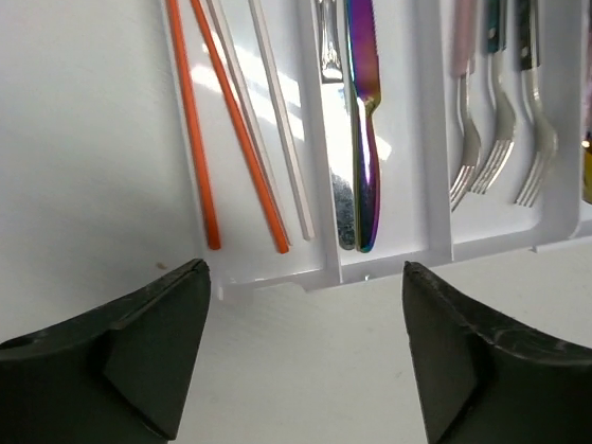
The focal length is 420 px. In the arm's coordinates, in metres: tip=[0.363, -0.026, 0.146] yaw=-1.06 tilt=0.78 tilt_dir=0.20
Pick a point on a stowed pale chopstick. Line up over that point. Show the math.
Stowed pale chopstick: at (253, 7)
Going straight down, the gripper lands at: (253, 219)
Gap right in the picture ≈ 0.002 m
Gap up in the picture ≈ 0.132 m
Picture right, in the arm's axes = (cos(yaw), sin(yaw)) = (cos(-1.06), sin(-1.06)) = (0.489, -0.872)
Picture up, in the arm's axes = (-sin(yaw), cos(yaw)) = (0.872, 0.489)
Move = gap right * picture right + gap up * picture up = 0.002 * (0.489, -0.872) + 0.132 * (0.872, 0.489) = (0.116, 0.063) m
Target = tip + move = (0.363, -0.026) + (0.116, 0.063) = (0.479, 0.037) m
Distance to move = sqrt(0.116^2 + 0.063^2) = 0.132 m
Lined up already (within 0.02 m)? 0.132 >= 0.02, so no
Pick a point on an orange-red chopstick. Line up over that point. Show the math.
Orange-red chopstick: at (180, 47)
Going straight down, the gripper lands at: (253, 219)
Gap right in the picture ≈ -0.042 m
Gap up in the picture ≈ 0.106 m
Picture right, in the arm's axes = (cos(yaw), sin(yaw)) = (cos(-1.06), sin(-1.06)) = (0.489, -0.872)
Picture up, in the arm's axes = (-sin(yaw), cos(yaw)) = (0.872, 0.489)
Move = gap right * picture right + gap up * picture up = -0.042 * (0.489, -0.872) + 0.106 * (0.872, 0.489) = (0.072, 0.088) m
Target = tip + move = (0.363, -0.026) + (0.072, 0.088) = (0.435, 0.062) m
Distance to move = sqrt(0.072^2 + 0.088^2) = 0.114 m
Lined up already (within 0.02 m)? 0.114 >= 0.02, so no
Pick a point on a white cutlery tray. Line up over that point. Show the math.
White cutlery tray: at (419, 142)
Going straight down, the gripper lands at: (253, 219)
Gap right in the picture ≈ 0.118 m
Gap up in the picture ≈ 0.052 m
Picture right, in the arm's axes = (cos(yaw), sin(yaw)) = (cos(-1.06), sin(-1.06)) = (0.489, -0.872)
Picture up, in the arm's axes = (-sin(yaw), cos(yaw)) = (0.872, 0.489)
Move = gap right * picture right + gap up * picture up = 0.118 * (0.489, -0.872) + 0.052 * (0.872, 0.489) = (0.103, -0.077) m
Target = tip + move = (0.363, -0.026) + (0.103, -0.077) = (0.466, -0.103) m
Distance to move = sqrt(0.103^2 + (-0.077)^2) = 0.129 m
Lined up already (within 0.02 m)? 0.129 >= 0.02, so no
